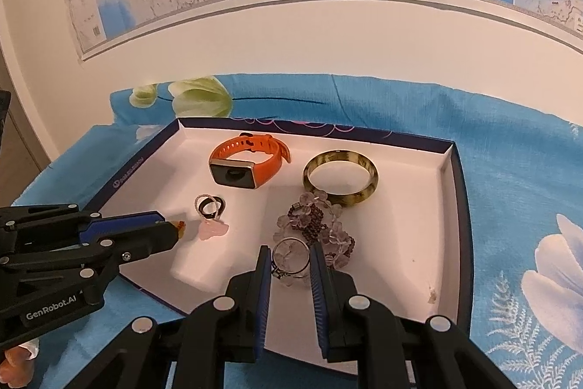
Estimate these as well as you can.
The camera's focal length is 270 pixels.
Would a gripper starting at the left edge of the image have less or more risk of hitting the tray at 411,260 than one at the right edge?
less
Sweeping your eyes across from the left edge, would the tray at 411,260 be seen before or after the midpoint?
after
